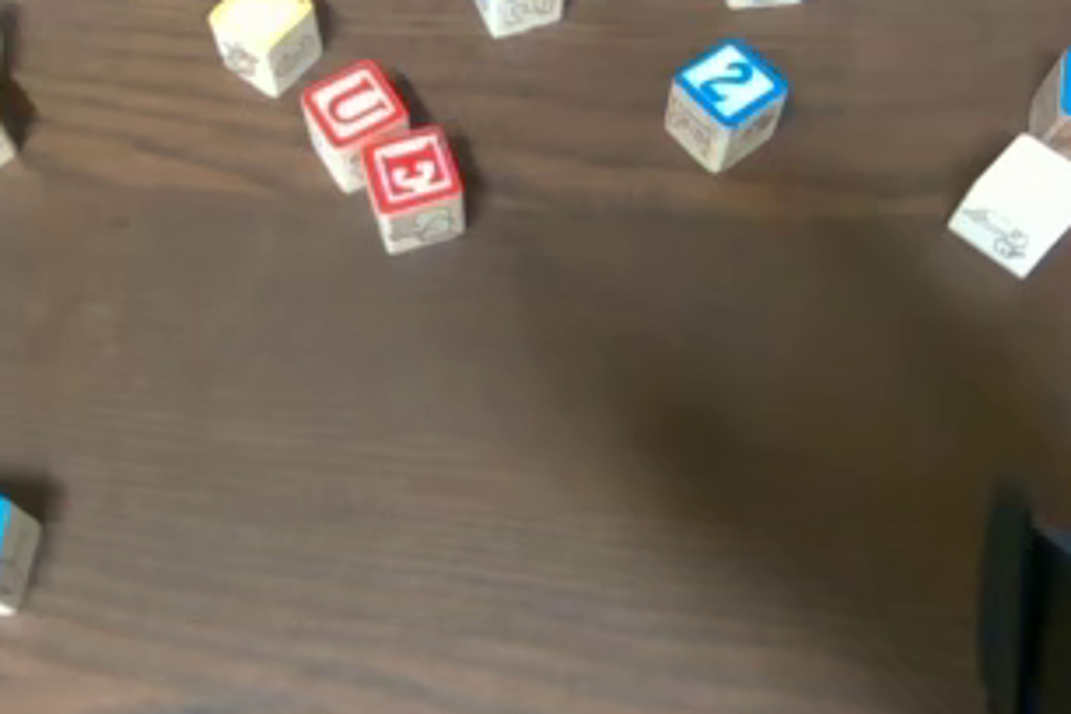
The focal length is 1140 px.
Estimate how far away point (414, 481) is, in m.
0.375
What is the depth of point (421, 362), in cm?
39.5
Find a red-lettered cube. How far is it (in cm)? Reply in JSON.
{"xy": [351, 103], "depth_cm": 41.3}
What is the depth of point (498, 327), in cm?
39.9
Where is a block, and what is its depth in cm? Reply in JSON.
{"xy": [1034, 190], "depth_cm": 37.3}
